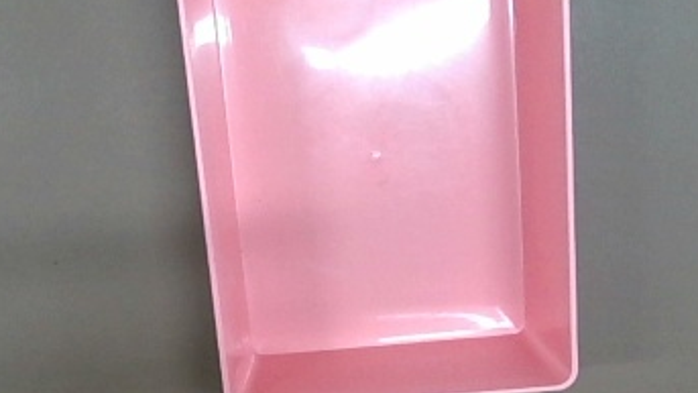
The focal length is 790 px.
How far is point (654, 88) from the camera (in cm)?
58.6
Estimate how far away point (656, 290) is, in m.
0.620
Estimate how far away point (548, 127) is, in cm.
53.2
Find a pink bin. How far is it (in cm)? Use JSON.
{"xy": [379, 92], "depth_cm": 59.0}
